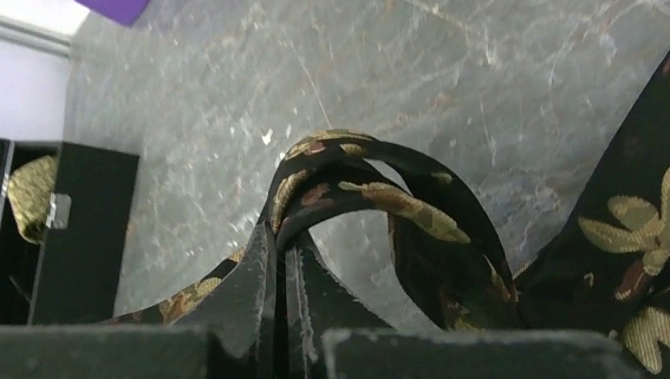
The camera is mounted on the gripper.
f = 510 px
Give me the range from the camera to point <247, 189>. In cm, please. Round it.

The camera is 35 centimetres from point <247, 189>.

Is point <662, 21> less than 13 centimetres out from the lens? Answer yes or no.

no

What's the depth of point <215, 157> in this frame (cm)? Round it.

Maybe 38 centimetres.

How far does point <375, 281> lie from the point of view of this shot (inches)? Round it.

The depth is 10 inches.

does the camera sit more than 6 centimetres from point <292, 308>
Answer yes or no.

yes

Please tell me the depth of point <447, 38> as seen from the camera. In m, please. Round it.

Roughly 0.24 metres.

